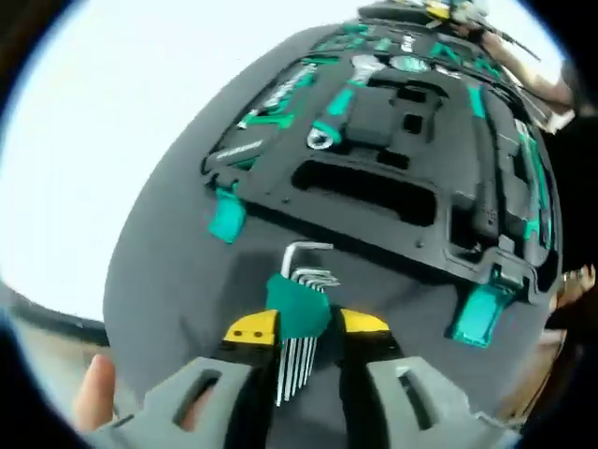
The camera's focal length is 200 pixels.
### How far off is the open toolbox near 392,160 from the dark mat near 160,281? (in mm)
approx. 301 millimeters

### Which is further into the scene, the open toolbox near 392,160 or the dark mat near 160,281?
the dark mat

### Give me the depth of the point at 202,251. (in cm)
approx. 19.8 centimeters

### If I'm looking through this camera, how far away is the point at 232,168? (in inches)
approx. 6.9 inches

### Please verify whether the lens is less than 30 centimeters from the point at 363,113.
yes

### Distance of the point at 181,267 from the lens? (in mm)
approx. 201 millimeters

